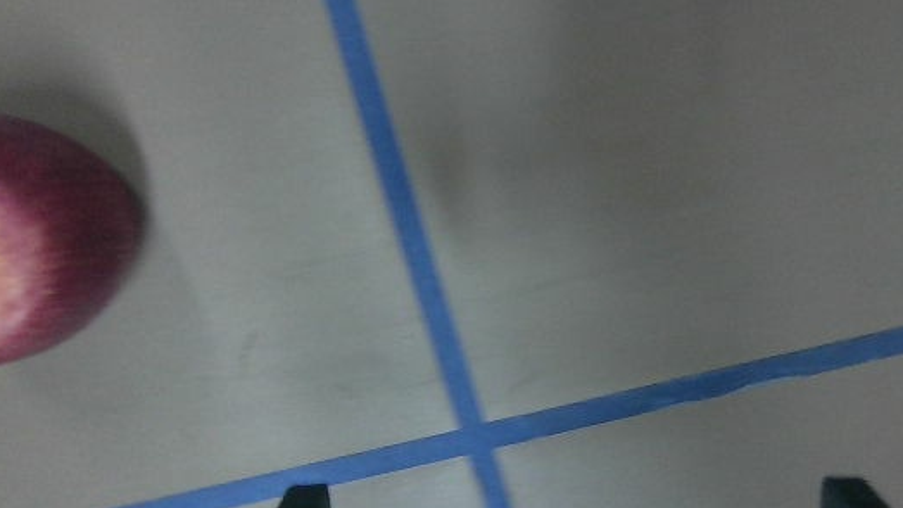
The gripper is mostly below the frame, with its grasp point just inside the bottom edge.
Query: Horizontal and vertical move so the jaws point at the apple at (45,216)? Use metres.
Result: left: 0.142, then up: 0.048
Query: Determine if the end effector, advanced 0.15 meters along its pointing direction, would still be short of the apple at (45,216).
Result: No
